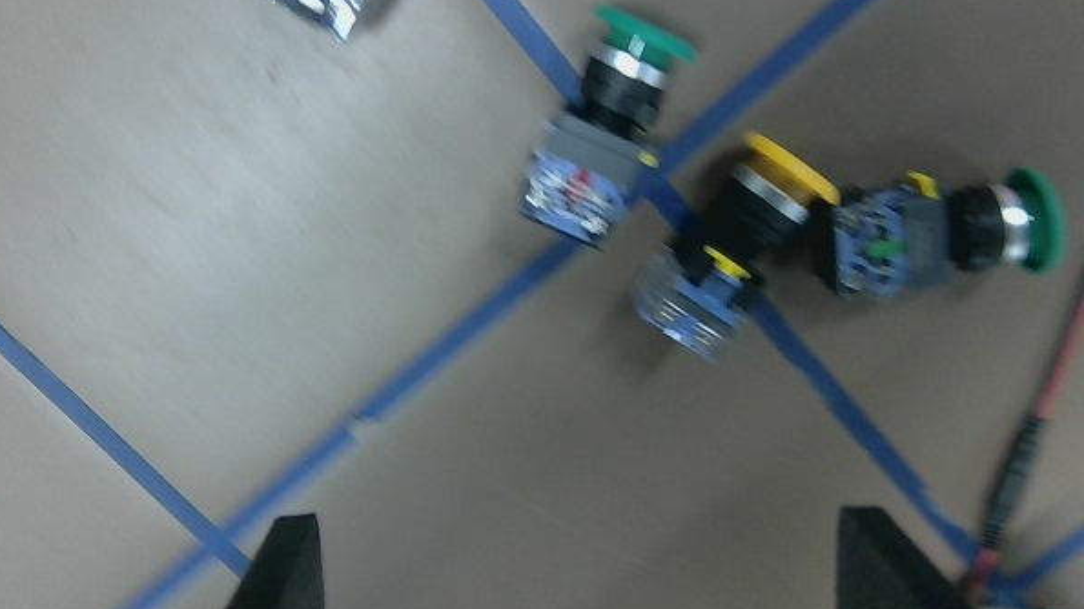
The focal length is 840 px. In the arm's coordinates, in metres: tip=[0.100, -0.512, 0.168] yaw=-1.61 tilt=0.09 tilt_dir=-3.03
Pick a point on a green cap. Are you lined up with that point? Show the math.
Green cap: pixel (1030, 183)
Where the gripper would land: (534, 284)
Error right in the image ~ 0.176 m
Error up in the image ~ 0.041 m
Image right, in the arm's axes = (cos(yaw), sin(yaw)) = (cos(-1.61), sin(-1.61)) = (-0.039, -0.999)
Image up, in the arm's axes = (-sin(yaw), cos(yaw)) = (0.999, -0.039)
Move = error right * image right + error up * image up = 0.176 * (-0.039, -0.999) + 0.041 * (0.999, -0.039) = (0.034, -0.177) m
New position = tip + move = (0.100, -0.512) + (0.034, -0.177) = (0.134, -0.689) m
Length of the move = sqrt(0.034**2 + (-0.177)**2) = 0.180 m
Lined up (within 0.02 m)? 0.180 >= 0.02, so no
